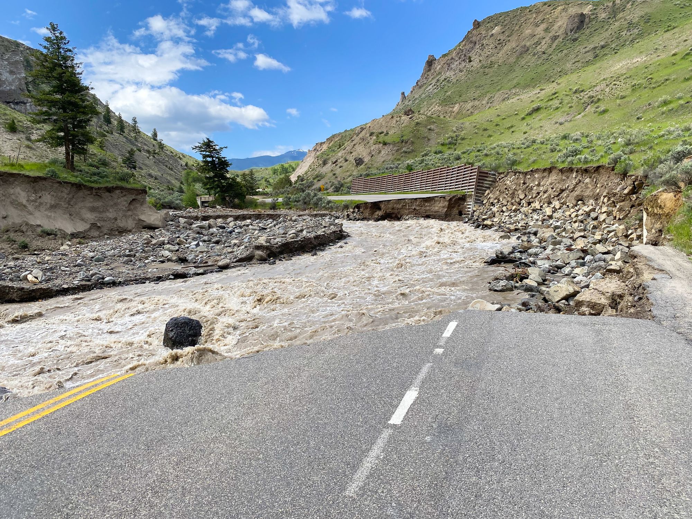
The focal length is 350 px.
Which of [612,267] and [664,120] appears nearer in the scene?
[612,267]

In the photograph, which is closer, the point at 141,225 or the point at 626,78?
the point at 141,225

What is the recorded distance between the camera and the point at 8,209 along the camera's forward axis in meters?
16.5

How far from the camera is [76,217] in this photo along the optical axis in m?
19.1

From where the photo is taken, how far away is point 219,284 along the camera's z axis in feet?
41.6

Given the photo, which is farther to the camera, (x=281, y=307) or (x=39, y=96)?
(x=39, y=96)

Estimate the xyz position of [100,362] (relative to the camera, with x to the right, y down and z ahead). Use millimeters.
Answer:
(-4545, 1902, 6449)

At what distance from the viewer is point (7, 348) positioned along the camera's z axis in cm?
743

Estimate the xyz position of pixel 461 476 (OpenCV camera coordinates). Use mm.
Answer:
(960, 1816, 2904)

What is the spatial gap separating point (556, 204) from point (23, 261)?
26620mm

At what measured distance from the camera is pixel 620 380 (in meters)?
4.29

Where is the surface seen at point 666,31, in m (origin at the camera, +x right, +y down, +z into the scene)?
(53.94, -38.29, 58.47)

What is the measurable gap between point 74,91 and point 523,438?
1728 inches

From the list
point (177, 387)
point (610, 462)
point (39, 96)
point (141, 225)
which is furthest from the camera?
point (39, 96)

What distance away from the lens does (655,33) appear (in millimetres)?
63250

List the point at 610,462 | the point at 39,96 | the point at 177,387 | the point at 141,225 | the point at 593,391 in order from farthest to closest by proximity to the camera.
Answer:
the point at 39,96 → the point at 141,225 → the point at 177,387 → the point at 593,391 → the point at 610,462

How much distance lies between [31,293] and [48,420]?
9515 mm

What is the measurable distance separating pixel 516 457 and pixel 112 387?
5270 mm

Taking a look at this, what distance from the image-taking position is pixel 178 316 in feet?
26.7

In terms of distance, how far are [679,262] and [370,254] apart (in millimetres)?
11435

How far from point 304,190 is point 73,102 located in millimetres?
33015

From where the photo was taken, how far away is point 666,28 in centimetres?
6150

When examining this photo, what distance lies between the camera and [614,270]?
9.50 meters
